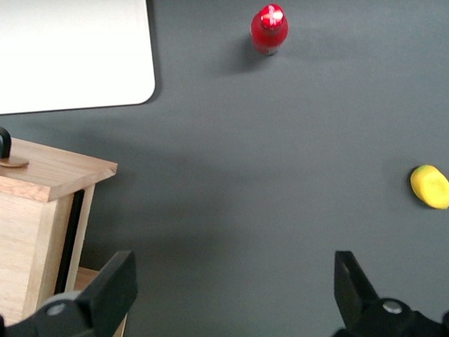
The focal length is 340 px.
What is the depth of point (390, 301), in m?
0.097
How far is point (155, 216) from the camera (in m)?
0.623
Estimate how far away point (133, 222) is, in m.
0.624
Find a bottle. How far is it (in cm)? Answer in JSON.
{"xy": [269, 29], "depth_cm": 41.6}
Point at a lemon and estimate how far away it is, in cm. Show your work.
Position in the image: (431, 186)
Edges: (419, 199), (444, 175)
Apparent size = sqrt((444 - 419)^2 + (199 - 175)^2) = 35 px
Actual size ≈ 5.9 cm
Distance from the camera = focal length * actual size / apparent size = 340 * 5.9 / 35 = 57.3 cm
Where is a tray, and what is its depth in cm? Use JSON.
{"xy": [56, 26], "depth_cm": 57.6}
